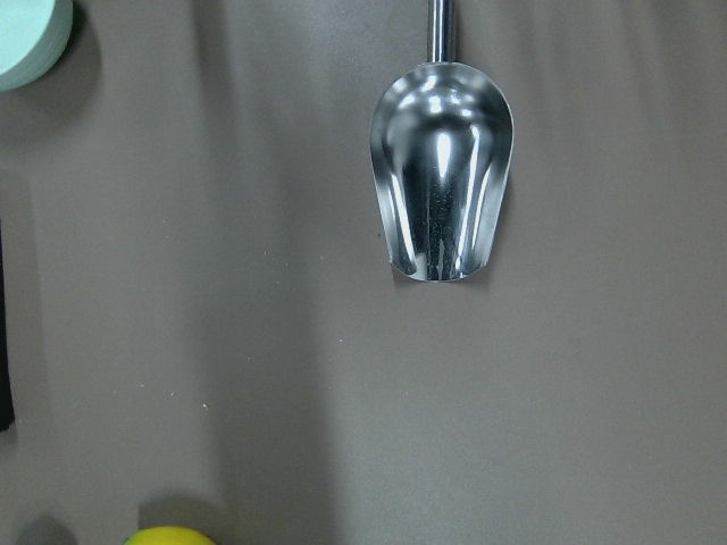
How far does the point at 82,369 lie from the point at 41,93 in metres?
0.221

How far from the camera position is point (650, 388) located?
373mm

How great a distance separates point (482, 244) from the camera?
1.194 feet

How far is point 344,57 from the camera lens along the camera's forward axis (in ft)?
1.310

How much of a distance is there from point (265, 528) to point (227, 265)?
198 mm

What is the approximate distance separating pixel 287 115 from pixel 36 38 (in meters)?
0.179

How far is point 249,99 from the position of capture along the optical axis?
1.323 ft

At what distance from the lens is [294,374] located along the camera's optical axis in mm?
392

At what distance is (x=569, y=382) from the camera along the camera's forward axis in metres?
0.378

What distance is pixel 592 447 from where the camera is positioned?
375mm

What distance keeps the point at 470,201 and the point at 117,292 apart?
0.900 feet

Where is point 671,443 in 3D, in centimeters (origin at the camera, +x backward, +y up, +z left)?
(-37.1, -12.2, -21.7)

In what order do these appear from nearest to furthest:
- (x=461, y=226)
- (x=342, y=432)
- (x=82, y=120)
(x=461, y=226) < (x=342, y=432) < (x=82, y=120)

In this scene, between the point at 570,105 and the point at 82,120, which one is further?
the point at 82,120

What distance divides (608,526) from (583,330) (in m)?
0.139

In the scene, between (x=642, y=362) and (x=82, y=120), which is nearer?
(x=642, y=362)

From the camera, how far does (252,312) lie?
15.59 inches

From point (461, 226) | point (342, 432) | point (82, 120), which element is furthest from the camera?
point (82, 120)

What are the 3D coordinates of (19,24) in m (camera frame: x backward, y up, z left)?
(-0.414, 0.196, 0.274)

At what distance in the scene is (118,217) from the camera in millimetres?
407

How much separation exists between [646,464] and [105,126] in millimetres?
476

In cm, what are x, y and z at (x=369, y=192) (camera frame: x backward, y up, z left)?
(-39.5, 5.9, -0.4)

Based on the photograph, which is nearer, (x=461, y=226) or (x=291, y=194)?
(x=461, y=226)
